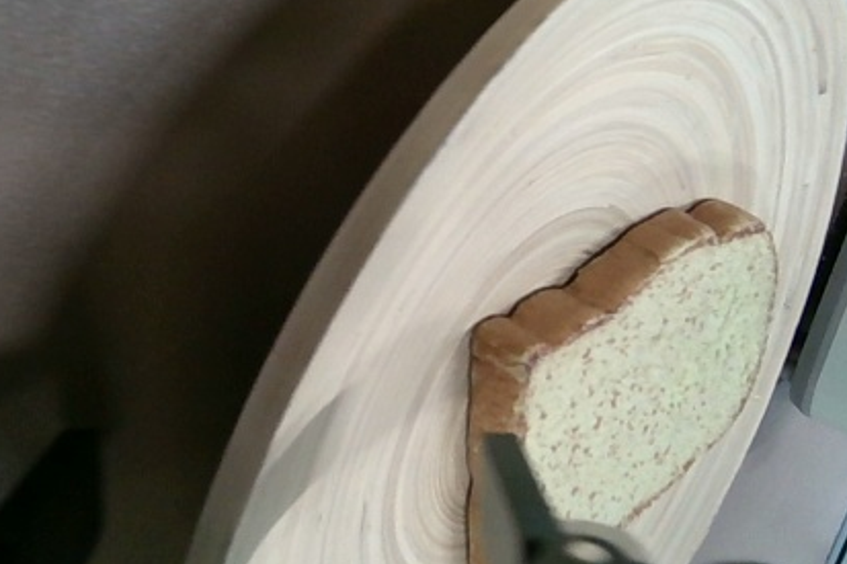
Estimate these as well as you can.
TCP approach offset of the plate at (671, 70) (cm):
6.0
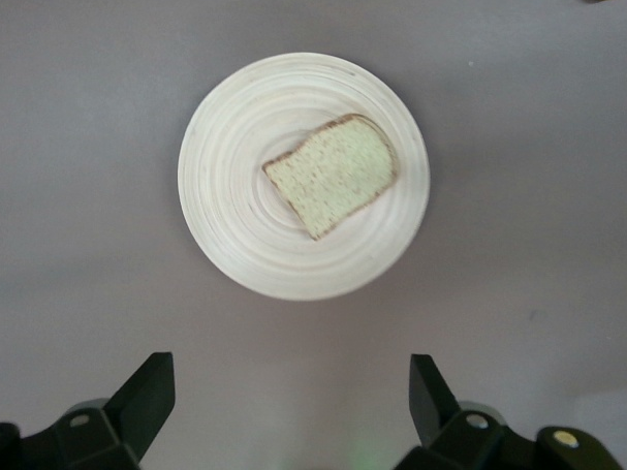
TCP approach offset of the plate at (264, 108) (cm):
33.4
